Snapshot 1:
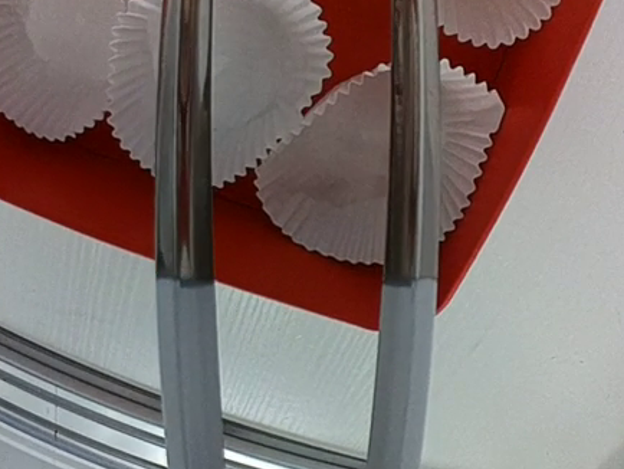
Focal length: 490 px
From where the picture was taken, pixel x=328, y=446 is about 11 inches away.
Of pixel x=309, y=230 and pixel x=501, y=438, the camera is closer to pixel x=309, y=230.
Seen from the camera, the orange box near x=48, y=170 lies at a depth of 6 inches.
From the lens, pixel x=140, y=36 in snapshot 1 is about 6 inches away.
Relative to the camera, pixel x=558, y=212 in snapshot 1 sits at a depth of 8 inches.
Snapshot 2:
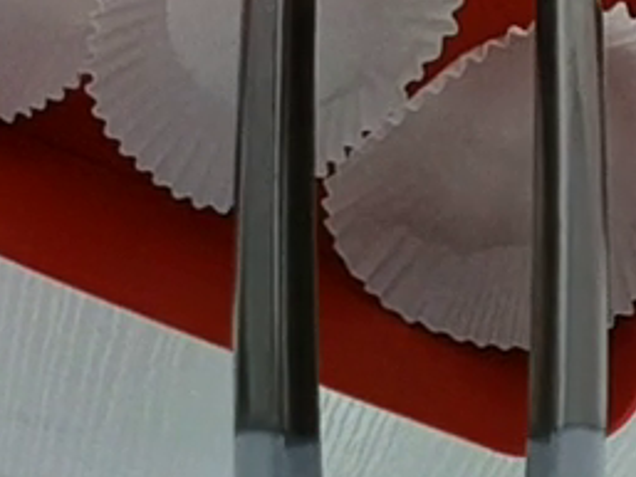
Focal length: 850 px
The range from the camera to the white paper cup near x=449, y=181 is 7 inches.
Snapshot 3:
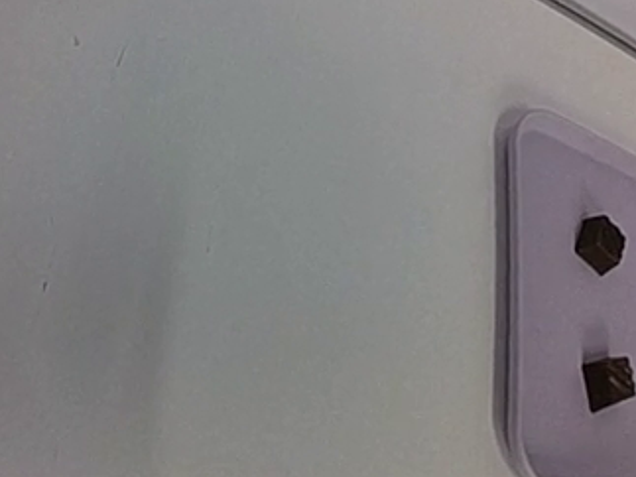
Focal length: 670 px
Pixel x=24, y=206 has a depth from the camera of 9 inches.
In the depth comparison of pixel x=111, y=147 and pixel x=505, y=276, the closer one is pixel x=111, y=147.
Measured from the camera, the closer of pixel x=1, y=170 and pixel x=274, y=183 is pixel x=1, y=170.
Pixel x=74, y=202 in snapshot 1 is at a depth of 6 inches.
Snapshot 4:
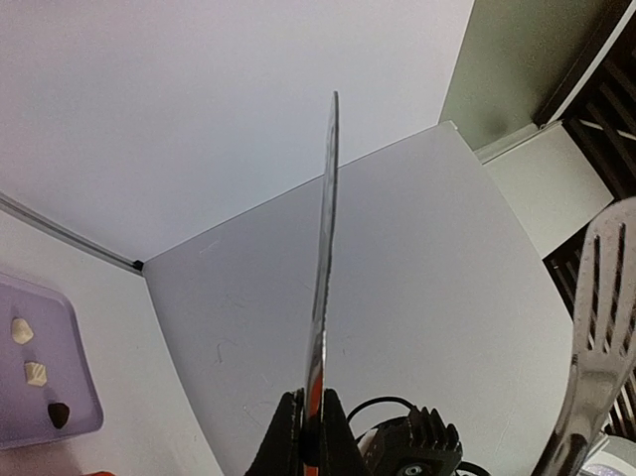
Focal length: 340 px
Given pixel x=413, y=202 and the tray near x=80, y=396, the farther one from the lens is pixel x=413, y=202.
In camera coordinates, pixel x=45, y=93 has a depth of 13 inches.
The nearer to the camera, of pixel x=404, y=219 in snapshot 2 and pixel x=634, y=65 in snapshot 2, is pixel x=634, y=65 in snapshot 2.
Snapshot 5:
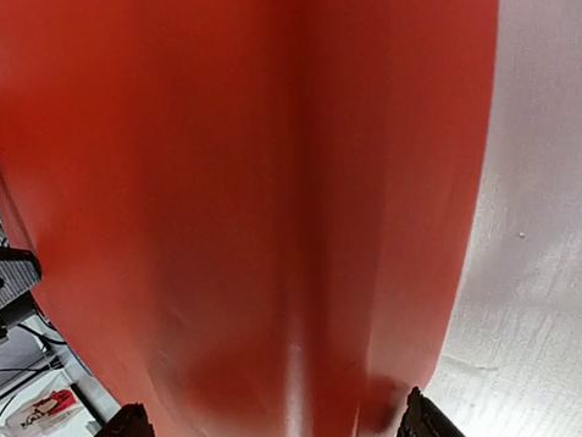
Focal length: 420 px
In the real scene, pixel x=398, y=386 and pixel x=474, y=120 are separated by 3 inches, point to point.
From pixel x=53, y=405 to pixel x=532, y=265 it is 36 inches.
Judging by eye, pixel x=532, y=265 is 3 inches from the camera.
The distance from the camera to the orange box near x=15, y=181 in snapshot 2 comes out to 7 inches.
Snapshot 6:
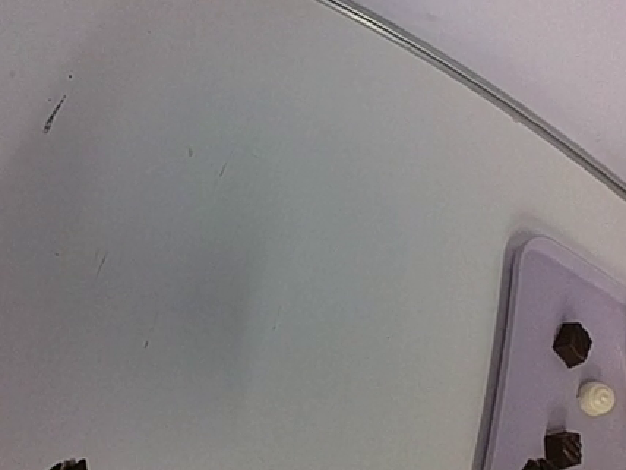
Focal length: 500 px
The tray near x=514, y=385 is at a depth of 12 inches.
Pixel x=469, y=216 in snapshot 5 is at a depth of 4 inches.
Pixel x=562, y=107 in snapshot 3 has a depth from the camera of 16 inches.
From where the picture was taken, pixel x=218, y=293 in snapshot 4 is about 32 inches away.
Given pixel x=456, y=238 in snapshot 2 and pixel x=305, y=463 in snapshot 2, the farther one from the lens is pixel x=456, y=238 in snapshot 2.
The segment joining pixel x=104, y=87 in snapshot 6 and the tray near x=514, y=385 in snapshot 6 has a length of 13 inches.
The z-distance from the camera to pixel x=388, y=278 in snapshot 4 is 31 inches.
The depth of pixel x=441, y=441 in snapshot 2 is 9 inches.
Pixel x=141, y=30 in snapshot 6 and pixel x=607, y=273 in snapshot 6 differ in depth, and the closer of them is pixel x=141, y=30 in snapshot 6.
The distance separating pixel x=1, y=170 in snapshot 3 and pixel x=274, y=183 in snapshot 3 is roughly 5 inches.
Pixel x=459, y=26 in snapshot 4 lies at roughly 23 inches from the camera.
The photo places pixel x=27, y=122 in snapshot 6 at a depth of 9 inches.
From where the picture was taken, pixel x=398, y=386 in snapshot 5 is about 4 inches away.
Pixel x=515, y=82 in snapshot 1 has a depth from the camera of 6 inches.
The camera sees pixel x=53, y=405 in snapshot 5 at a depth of 28 inches.
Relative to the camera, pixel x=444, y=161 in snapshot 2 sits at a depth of 7 inches.
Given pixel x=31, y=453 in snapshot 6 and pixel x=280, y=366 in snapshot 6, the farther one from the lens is pixel x=280, y=366 in snapshot 6.
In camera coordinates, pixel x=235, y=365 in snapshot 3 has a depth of 10 inches.
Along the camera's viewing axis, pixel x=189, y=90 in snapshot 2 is 7 inches out.
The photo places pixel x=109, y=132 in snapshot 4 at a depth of 17 inches.
